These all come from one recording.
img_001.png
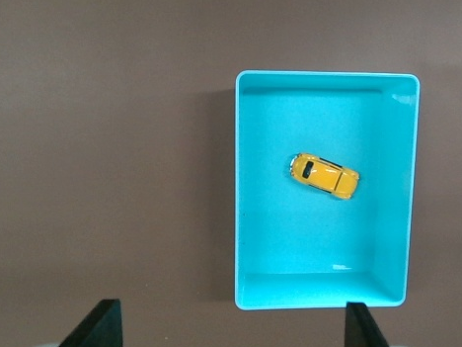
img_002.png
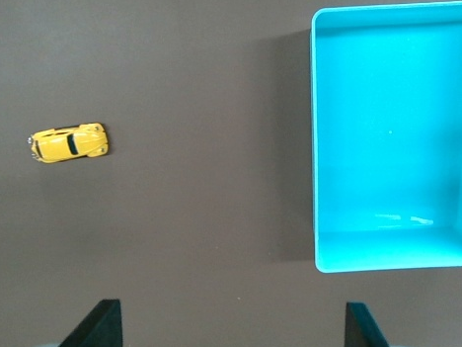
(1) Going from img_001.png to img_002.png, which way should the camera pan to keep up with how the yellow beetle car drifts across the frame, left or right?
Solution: left
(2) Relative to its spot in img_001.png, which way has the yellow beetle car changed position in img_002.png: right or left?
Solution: left
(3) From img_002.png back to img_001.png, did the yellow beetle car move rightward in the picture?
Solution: yes
